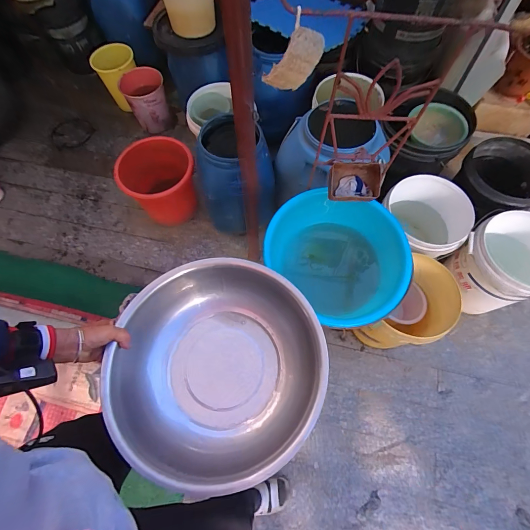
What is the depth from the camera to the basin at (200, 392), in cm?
58.0
